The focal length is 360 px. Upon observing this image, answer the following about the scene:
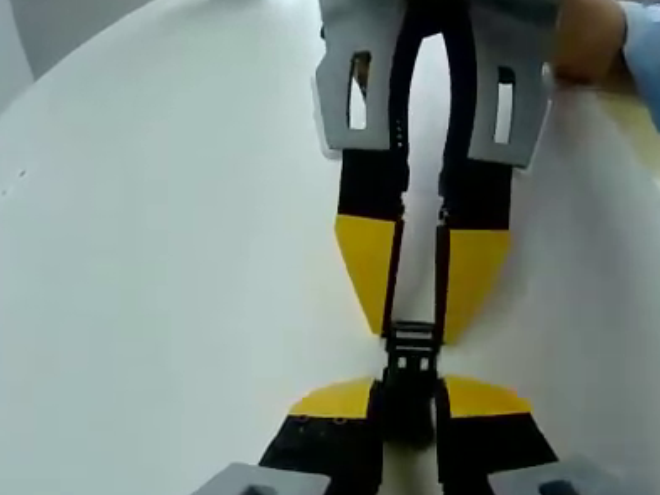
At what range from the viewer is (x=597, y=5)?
0.174 m

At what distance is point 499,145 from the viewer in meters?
0.098

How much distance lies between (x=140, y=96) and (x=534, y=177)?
400mm

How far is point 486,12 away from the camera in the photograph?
0.085m

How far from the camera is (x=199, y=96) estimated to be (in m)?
0.306

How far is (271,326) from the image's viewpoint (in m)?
0.155

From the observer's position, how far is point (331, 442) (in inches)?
3.10

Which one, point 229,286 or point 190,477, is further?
point 229,286

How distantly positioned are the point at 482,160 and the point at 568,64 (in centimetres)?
23.2

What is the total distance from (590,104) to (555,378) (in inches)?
9.61

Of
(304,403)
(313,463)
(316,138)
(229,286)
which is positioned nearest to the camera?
(313,463)

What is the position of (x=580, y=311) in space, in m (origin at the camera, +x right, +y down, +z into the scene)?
(0.111, 0.032, 0.130)

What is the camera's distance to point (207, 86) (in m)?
0.316

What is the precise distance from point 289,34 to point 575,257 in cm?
39.8

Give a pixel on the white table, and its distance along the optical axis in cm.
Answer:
(98,297), 17.8 cm

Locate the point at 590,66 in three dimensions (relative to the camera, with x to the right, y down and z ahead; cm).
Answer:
(22.1, -15.7, 21.8)

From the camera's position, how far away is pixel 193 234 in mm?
195

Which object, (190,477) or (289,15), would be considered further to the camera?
(289,15)

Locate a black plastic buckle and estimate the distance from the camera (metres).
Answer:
[413,356], 0.124 metres
